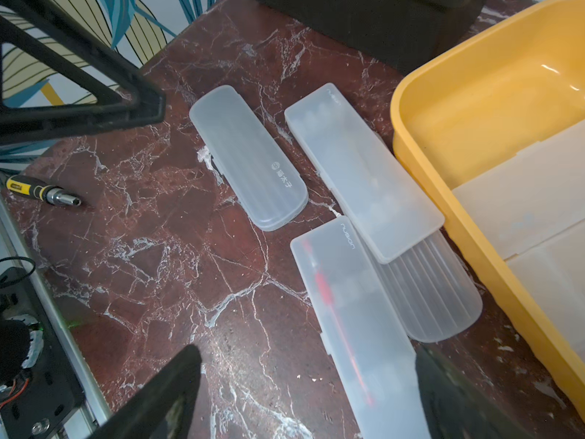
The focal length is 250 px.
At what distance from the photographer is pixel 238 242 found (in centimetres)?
29.8

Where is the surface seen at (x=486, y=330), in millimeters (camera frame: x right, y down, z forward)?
(182, 97, 221)

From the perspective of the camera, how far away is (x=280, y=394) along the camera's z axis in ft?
0.79

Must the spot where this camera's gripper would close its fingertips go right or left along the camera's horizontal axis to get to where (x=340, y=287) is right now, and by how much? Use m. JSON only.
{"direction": "right", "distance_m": 0.041}

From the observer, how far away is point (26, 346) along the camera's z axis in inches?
11.14

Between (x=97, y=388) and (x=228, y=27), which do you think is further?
(x=228, y=27)

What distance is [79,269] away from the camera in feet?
1.08

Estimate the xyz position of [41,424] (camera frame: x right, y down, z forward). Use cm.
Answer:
(-25.3, 19.4, 26.7)

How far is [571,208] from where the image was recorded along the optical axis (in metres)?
0.21

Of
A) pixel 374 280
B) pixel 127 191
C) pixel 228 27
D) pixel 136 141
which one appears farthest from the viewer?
pixel 228 27

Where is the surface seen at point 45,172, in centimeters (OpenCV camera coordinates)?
(-37.7, -6.8, 39.8)

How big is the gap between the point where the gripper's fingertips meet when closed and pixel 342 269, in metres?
0.15

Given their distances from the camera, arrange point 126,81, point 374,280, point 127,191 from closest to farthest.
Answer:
point 126,81, point 374,280, point 127,191

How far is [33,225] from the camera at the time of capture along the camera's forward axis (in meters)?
0.37

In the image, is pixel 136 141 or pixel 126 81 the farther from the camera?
pixel 136 141

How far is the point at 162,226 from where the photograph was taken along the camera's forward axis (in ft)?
1.07

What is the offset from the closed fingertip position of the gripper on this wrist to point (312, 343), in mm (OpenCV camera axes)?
(14, 67, 153)

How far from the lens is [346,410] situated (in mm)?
226

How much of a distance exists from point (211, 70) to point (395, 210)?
13.98 inches

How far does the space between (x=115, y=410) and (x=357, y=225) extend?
0.30m

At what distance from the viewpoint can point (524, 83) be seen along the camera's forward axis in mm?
278

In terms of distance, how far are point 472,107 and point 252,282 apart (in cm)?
32.4

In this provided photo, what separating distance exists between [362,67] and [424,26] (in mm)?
99

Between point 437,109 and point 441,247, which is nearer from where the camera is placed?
point 441,247

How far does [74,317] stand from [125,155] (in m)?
0.21

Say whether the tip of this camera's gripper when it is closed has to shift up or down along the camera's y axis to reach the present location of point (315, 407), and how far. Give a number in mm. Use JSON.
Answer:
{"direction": "down", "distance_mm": 114}

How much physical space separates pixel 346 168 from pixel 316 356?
0.586 feet
